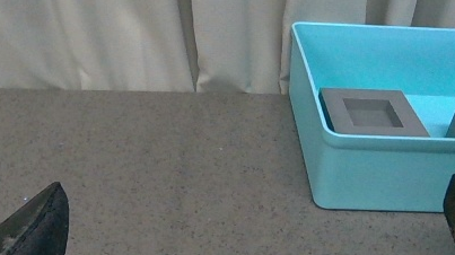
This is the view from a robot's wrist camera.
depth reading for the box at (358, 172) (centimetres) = 41.5
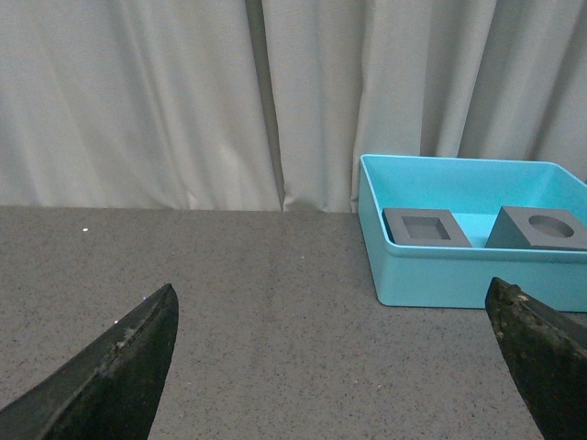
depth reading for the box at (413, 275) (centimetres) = 41.5
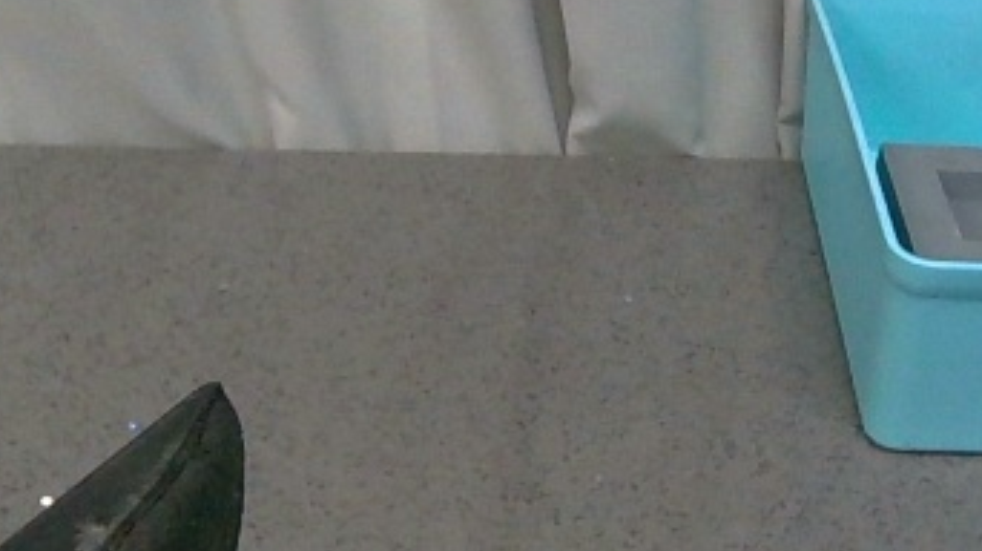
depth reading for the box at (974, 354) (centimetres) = 41.6
